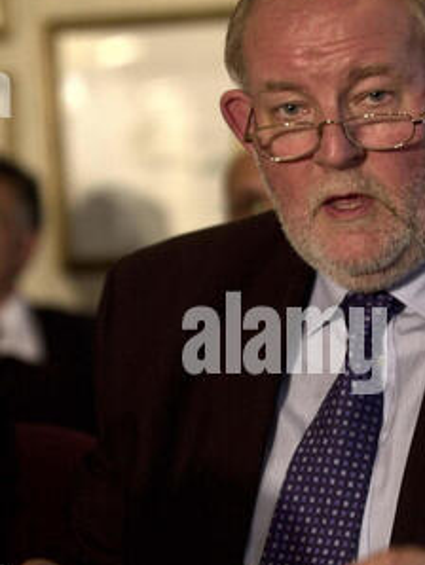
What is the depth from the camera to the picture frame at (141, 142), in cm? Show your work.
Opposite edges: (101, 18), (101, 270)
Physical size parallel to the image plane ≈ 29.9 cm
Apparent size = 270 − 18 = 252 px
Focal length ≈ 2770 px
Depth = focal length × physical size / apparent size = 2770 × 29.9 / 252 = 328.7 cm
